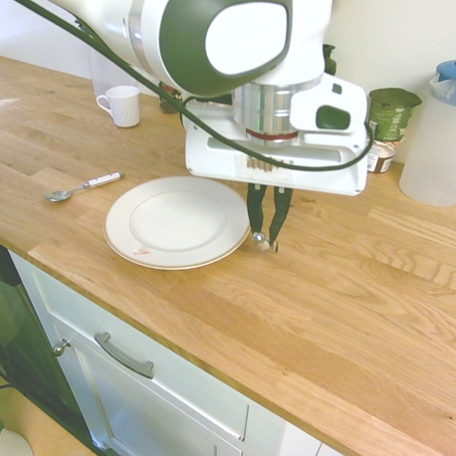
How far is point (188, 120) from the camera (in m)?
0.433
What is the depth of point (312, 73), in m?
0.340
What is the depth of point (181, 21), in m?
0.251
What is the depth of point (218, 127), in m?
0.410
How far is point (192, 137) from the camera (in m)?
0.427
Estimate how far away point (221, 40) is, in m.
0.261
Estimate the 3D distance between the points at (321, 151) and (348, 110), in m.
0.055
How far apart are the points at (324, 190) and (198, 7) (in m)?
0.236
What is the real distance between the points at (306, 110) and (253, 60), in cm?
8.9
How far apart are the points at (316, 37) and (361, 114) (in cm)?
7.8
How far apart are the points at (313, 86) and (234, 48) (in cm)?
10.9
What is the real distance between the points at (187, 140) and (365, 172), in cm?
18.9
